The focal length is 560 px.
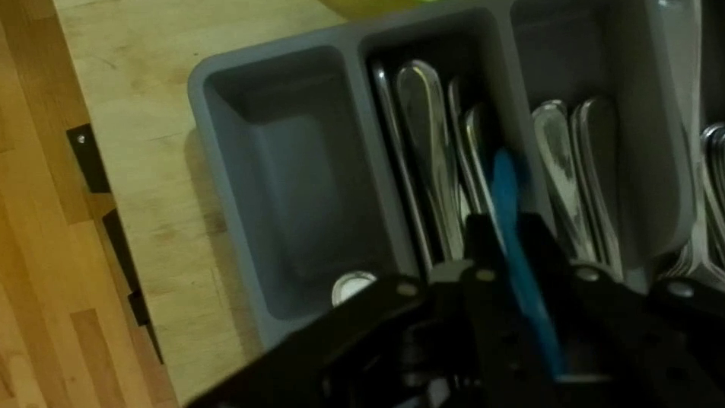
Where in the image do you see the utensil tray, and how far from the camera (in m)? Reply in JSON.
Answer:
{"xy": [504, 22], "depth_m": 0.223}

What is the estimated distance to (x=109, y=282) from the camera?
4.148ft

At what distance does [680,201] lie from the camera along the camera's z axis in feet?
0.766

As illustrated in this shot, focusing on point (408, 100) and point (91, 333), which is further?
point (91, 333)

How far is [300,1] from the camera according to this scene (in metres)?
0.270

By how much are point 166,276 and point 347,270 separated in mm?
94

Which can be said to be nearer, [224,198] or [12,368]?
[224,198]

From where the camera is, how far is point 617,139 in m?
0.262

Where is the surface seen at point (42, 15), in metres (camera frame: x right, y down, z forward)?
(-0.652, -0.386, 1.179)

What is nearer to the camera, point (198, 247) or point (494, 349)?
point (494, 349)

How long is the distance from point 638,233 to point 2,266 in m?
1.358

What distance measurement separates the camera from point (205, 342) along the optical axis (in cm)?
29.9

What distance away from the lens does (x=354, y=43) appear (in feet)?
0.740

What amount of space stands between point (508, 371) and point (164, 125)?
238 mm

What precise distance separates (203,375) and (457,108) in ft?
0.627

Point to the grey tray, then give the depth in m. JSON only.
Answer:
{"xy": [299, 183], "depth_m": 0.277}

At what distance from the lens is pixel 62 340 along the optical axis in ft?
4.232

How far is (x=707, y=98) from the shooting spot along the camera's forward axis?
258 millimetres

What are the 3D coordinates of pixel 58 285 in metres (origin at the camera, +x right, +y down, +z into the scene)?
(-0.660, 0.178, 1.269)
